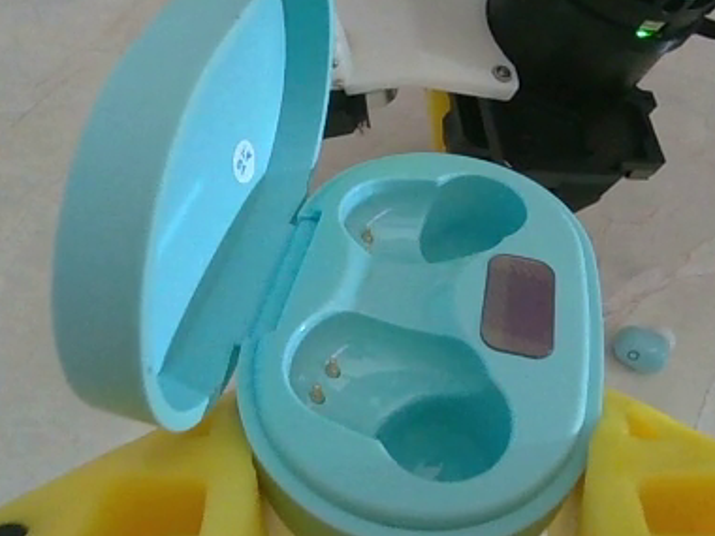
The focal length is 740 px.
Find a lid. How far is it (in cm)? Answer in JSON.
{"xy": [160, 202], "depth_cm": 5.7}
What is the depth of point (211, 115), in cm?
8.6
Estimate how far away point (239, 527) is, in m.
0.061
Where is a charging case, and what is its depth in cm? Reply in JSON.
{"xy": [399, 318], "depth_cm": 8.5}
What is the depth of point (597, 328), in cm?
8.6
